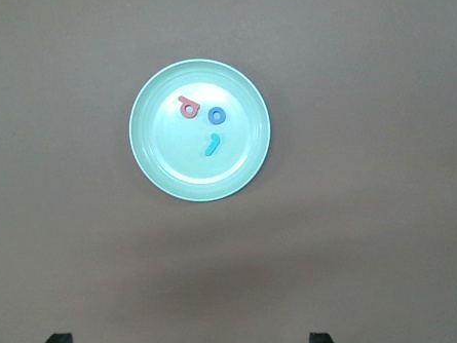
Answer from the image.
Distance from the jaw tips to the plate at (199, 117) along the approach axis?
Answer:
421 mm along the approach axis.
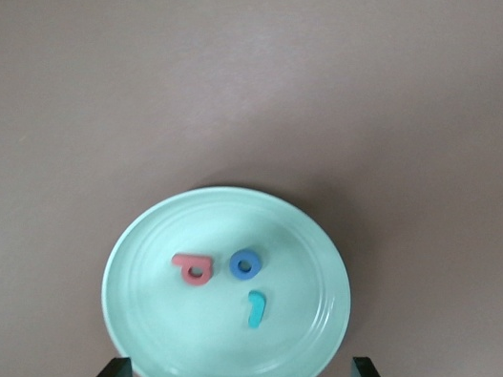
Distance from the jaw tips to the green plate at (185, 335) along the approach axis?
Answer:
154 mm along the approach axis.
